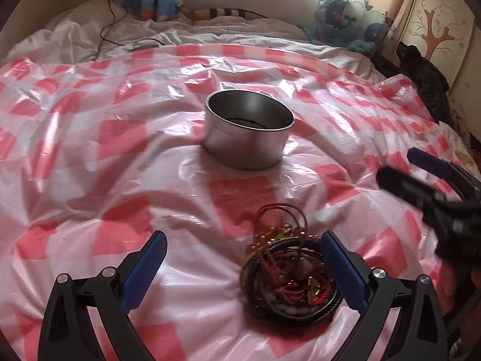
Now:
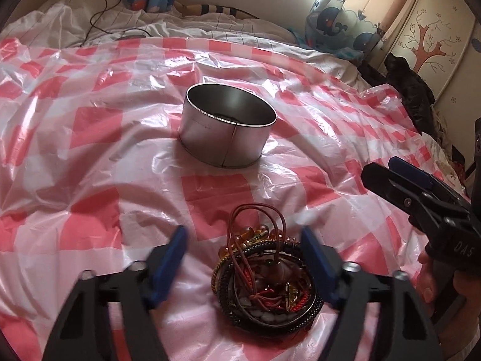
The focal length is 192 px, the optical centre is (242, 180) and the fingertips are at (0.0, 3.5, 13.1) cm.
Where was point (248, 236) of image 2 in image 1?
[272, 234]
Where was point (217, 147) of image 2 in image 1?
[240, 151]
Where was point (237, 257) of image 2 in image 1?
[263, 254]
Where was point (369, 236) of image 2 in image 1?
[388, 231]
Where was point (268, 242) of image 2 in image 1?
[291, 239]
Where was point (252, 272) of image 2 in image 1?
[277, 268]
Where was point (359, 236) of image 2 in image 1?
[379, 230]
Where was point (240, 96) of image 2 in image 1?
[258, 100]
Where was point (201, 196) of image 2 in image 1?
[228, 199]
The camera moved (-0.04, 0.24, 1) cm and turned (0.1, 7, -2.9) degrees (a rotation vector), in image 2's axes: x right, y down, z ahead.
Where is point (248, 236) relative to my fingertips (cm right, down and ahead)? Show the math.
Match in image 1: (272, 234)
Lens distortion: small
With the camera's turn undone = (272, 234) rotated by (-0.1, -7, 2.9) degrees = (246, 235)
Shift in x = 246 - 248 = -2 px, too small to triangulate
Depth by eye ≈ 14.5 cm
Right of the camera ≈ 0.5 cm
Down from the camera ≈ 4.4 cm
From the fingertips = (right, down, depth) - fingertips = (0.5, 4.4, 14.5) - (0.0, 3.5, 13.1) = (0.5, 0.9, 1.4) cm
Would the fingertips close on that exact spot? maybe
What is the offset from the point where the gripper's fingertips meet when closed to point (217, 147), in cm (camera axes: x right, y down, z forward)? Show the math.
Match in image 1: (240, 151)
Lens distortion: small
With the camera's turn undone = (240, 151) rotated by (-0.1, -7, 2.9) degrees = (218, 150)
Shift in y = 150 - 147 = 3 px, too small to triangulate
Depth by eye ≈ 16.9 cm
Right of the camera = (x - centre x) × depth / focal length = (217 - 242) × 16.9 / 192 = -2.2 cm
Down from the camera = (y - centre y) × depth / focal length = (147 - 180) × 16.9 / 192 = -2.9 cm
From the fingertips = (right, down, depth) - fingertips = (-2.2, -2.9, 16.9) - (0.0, 3.5, 13.1) = (-2.2, -6.4, 3.8) cm
Would the fingertips close on that exact spot? no
